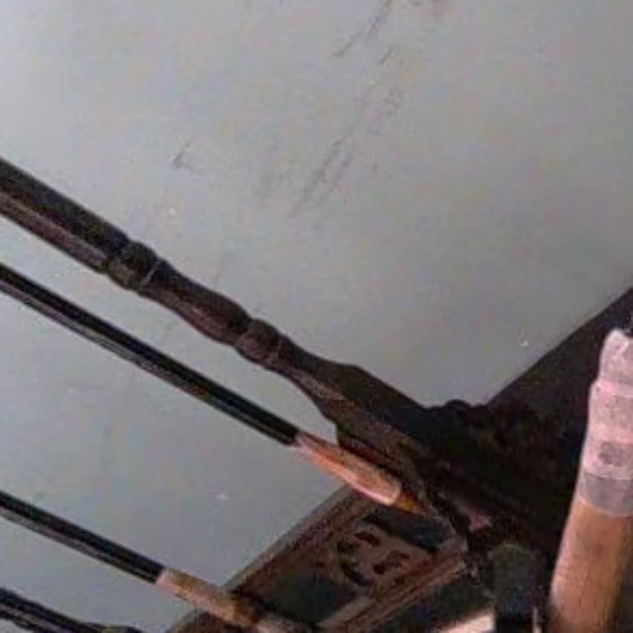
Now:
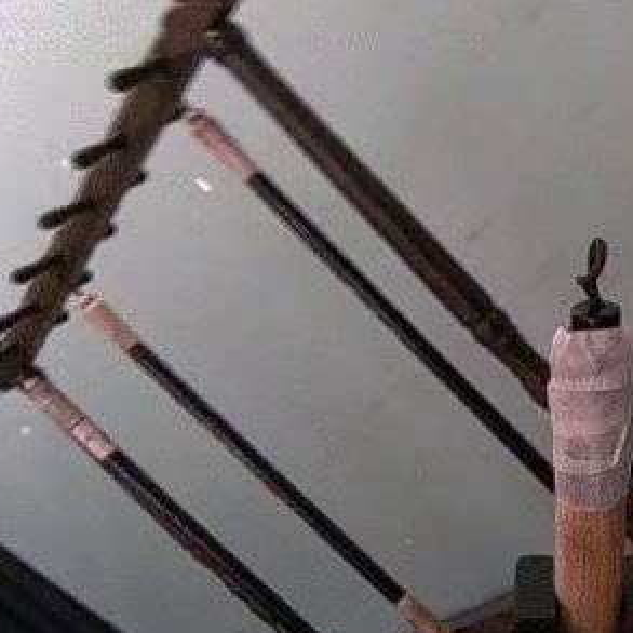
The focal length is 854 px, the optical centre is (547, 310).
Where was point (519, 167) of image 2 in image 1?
[200, 74]
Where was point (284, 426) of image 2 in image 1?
[44, 412]
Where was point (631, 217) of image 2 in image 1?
[336, 106]
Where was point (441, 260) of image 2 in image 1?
[42, 198]
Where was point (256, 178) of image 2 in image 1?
out of view
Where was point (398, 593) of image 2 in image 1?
[154, 569]
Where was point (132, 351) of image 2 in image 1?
out of view
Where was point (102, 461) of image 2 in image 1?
out of view
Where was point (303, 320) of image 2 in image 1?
hidden
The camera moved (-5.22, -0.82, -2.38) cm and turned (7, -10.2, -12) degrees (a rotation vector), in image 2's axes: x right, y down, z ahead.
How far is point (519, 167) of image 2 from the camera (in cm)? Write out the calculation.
Match in image 1: (200, 74)
Lens distortion: small
Without the rotation = (200, 74) rotated by (-7, 10.2, 12) degrees = (414, 145)
Disparity in x = 414 - 519 = -105 px
Pixels from centre = 414 - 547 = -133 px
Depth = (focal length * move right - pixels from centre * move ahead) / disparity = (854 * (-5.22) - (-133) * (-2.38)) / (-105) = (-4457.88 - 316.54) / (-105) = -4774.42 / (-105) = 45.5 cm
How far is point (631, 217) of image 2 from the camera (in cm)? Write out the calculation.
Match in image 1: (336, 106)
Lens distortion: small
Without the rotation = (336, 106) rotated by (-7, 10.2, 12) degrees = (528, 195)
Disparity in x = 528 - 631 = -103 px
Pixels from centre = 528 - 547 = -19 px
Depth = (focal length * move right - pixels from centre * move ahead) / disparity = (854 * (-5.22) - (-19) * (-2.38)) / (-103) = (-4457.88 - 45.22) / (-103) = -4503.1 / (-103) = 43.7 cm
